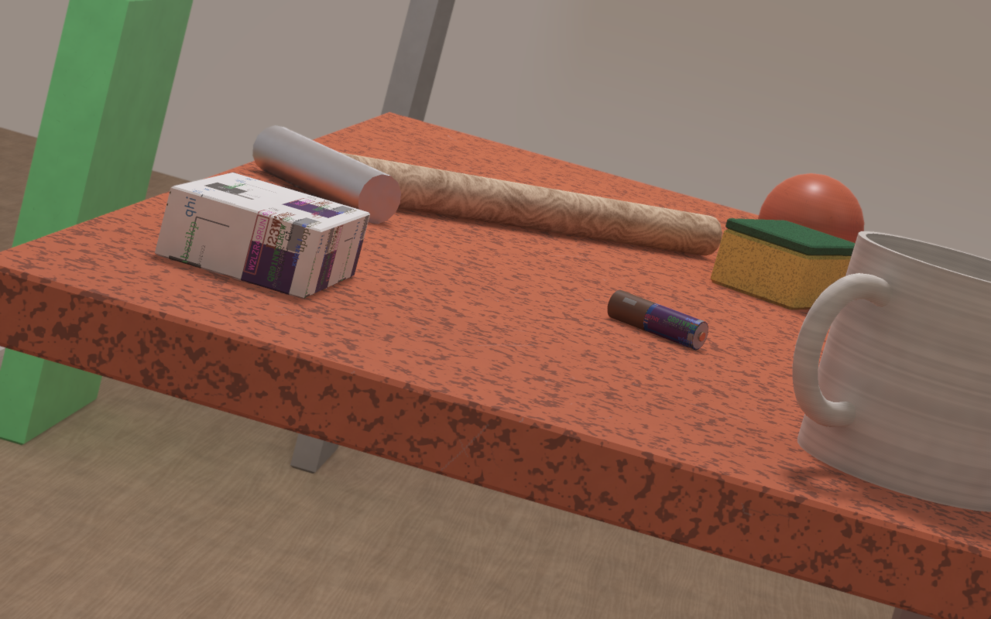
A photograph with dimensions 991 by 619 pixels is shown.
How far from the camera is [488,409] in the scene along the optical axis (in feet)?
2.82

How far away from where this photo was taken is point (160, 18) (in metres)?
3.22

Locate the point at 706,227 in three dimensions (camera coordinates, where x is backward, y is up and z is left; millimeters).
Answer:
(-1426, 50, -129)

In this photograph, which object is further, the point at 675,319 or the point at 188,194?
the point at 675,319

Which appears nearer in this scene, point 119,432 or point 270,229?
point 270,229

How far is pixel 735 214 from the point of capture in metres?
1.73

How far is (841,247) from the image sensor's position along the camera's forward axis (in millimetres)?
1348

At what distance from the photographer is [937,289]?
2.931 feet

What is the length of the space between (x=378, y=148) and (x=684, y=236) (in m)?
0.24

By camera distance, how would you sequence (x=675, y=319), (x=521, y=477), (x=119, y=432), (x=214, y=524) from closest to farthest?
(x=521, y=477) → (x=675, y=319) → (x=214, y=524) → (x=119, y=432)

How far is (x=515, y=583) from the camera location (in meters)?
3.13

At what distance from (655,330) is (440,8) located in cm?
226.8

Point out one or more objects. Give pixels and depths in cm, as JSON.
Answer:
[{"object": "battery", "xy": [657, 319], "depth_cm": 110.5}, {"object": "sponge", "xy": [780, 261], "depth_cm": 131.8}]

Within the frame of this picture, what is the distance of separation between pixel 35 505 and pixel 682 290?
5.846ft

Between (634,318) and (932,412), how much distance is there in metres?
0.24

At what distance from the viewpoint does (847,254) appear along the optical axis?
1.36 m

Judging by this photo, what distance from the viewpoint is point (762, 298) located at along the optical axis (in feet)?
4.35

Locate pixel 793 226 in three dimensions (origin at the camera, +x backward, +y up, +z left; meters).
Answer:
(-1.386, 0.050, -0.178)
